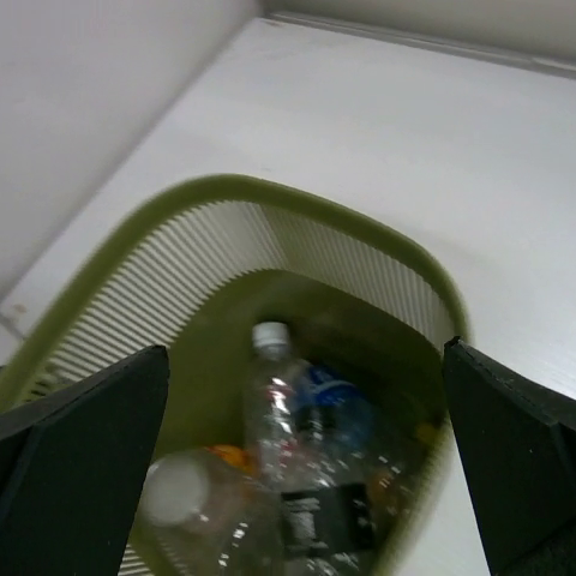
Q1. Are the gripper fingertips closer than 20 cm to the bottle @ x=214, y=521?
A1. No

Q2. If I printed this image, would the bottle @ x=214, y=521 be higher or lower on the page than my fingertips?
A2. Lower

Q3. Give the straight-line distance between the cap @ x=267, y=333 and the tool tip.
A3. 28.3 cm

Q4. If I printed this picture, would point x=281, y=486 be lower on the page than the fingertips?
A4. Yes

